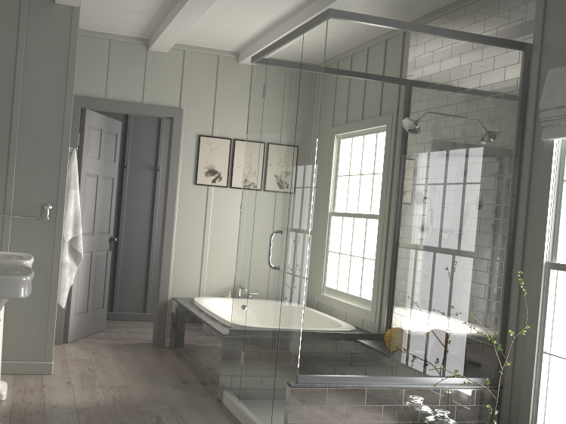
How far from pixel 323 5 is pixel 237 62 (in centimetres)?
188

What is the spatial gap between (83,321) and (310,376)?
10.9 ft

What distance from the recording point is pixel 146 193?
7.27m

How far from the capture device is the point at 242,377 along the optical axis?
421cm

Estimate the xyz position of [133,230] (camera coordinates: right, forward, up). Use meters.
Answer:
(-1.64, 7.22, -0.20)

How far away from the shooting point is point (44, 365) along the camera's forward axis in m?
4.70

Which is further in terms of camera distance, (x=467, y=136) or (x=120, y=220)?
(x=120, y=220)

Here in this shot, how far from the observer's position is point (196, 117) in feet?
20.1

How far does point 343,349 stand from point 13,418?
1935 millimetres

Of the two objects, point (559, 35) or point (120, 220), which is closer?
point (559, 35)

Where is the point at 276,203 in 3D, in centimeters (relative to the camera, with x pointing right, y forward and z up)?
(-4, 390, 5)

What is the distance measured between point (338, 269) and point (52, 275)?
2318 millimetres

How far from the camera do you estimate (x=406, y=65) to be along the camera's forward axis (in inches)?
141

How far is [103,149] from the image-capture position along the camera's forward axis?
20.4 feet

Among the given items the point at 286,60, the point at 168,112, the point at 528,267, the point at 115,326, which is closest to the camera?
the point at 528,267

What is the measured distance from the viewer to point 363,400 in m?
3.50

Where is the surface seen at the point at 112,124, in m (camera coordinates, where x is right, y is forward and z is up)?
(-1.65, 6.36, 0.85)

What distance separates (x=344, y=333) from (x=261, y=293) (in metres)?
0.69

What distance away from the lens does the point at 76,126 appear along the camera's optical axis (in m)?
5.71

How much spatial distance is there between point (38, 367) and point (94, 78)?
8.37ft

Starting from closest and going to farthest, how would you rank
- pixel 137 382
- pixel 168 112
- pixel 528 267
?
pixel 528 267 < pixel 137 382 < pixel 168 112

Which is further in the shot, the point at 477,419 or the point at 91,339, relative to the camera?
the point at 91,339

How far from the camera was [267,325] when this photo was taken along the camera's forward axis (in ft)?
12.7
